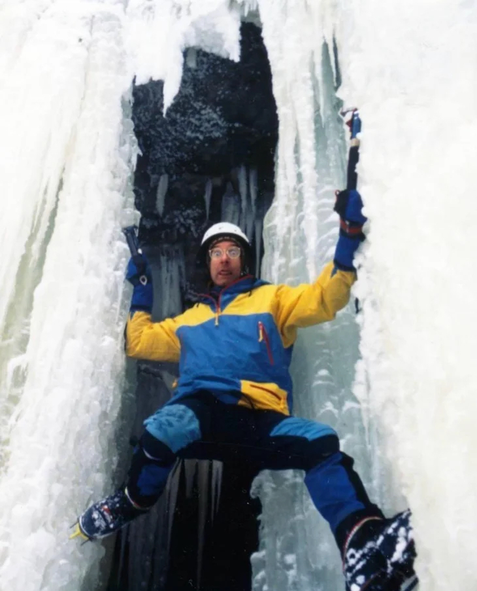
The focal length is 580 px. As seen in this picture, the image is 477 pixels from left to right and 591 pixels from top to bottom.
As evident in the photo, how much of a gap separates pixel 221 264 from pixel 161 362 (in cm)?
104

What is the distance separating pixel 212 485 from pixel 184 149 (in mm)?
1911

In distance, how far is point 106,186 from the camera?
2.58m

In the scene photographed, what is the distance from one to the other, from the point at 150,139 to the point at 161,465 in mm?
2166

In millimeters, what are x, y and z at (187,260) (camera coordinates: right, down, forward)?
(-307, -214, 3512)

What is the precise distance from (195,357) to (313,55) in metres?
1.56

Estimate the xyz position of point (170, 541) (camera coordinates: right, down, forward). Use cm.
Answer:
(-35, 124, 293)

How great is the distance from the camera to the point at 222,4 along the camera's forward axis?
124 inches

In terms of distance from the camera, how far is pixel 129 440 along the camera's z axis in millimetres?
2439

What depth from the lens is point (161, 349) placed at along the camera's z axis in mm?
2307

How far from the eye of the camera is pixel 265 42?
2.89 m

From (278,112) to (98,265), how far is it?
1.10 meters

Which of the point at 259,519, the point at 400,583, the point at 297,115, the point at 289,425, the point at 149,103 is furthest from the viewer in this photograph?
the point at 149,103

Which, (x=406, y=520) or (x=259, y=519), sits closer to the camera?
(x=406, y=520)

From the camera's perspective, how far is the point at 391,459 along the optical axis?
1.42 m

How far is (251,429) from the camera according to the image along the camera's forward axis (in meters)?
1.79

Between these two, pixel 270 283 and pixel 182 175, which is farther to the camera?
pixel 182 175

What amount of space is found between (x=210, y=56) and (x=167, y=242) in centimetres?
109

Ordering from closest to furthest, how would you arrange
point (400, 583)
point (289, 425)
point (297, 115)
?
1. point (400, 583)
2. point (289, 425)
3. point (297, 115)

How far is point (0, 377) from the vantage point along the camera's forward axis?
2094mm

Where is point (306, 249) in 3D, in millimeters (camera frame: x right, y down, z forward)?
(269, -183, 2275)

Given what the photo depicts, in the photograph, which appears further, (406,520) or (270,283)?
(270,283)

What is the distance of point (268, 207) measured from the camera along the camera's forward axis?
135 inches
